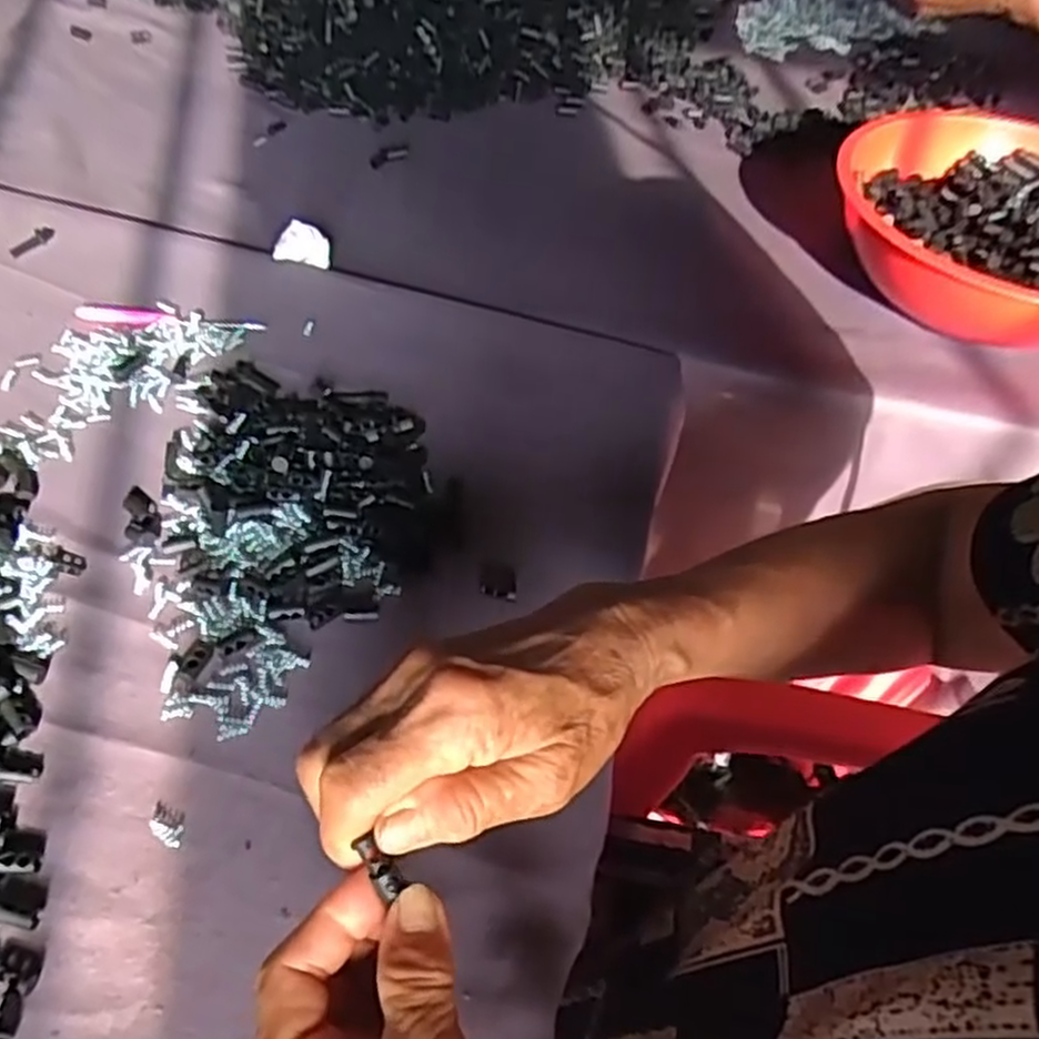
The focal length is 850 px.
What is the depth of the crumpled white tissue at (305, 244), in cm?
59.2
